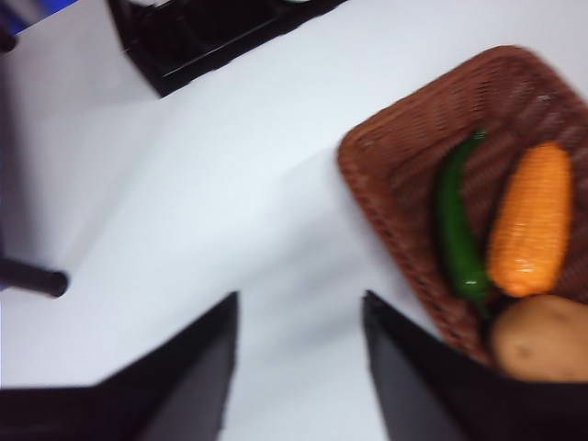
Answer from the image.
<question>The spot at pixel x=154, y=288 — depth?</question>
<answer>44 cm</answer>
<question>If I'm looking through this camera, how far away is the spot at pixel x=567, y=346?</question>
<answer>28 cm</answer>
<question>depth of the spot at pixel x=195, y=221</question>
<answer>46 cm</answer>
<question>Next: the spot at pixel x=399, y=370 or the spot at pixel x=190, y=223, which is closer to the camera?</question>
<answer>the spot at pixel x=399, y=370</answer>
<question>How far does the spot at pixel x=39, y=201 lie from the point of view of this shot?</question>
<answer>51 cm</answer>
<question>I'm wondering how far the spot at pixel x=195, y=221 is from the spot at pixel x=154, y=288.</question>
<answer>8 cm</answer>
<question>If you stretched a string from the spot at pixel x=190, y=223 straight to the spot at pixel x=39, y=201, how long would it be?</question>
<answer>20 cm</answer>
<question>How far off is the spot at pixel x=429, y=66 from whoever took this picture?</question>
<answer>46 cm</answer>
